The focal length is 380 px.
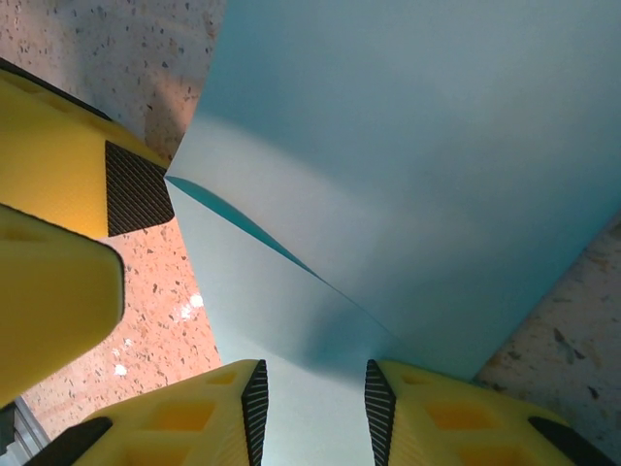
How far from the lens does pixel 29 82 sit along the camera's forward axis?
0.110m

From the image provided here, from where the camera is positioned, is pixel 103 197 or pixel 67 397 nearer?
pixel 103 197

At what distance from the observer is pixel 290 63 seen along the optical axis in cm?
8.8

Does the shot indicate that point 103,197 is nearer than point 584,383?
No

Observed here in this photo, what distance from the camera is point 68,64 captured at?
0.146 m

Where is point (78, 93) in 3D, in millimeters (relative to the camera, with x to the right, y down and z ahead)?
(-91, -56, 147)

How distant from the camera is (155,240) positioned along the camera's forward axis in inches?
5.37

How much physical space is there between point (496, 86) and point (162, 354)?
144 mm

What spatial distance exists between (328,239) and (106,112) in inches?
4.05

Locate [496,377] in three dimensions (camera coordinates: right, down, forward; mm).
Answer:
(38, 29, 77)

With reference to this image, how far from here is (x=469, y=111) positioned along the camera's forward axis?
69mm

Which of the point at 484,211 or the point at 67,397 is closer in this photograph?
the point at 484,211

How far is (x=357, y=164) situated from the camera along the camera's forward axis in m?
0.084

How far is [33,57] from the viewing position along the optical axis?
6.35 inches

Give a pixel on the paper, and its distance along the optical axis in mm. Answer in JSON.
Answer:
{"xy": [427, 146], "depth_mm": 75}

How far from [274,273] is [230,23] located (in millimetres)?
66

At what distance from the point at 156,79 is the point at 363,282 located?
90mm

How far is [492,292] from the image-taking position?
0.073 m
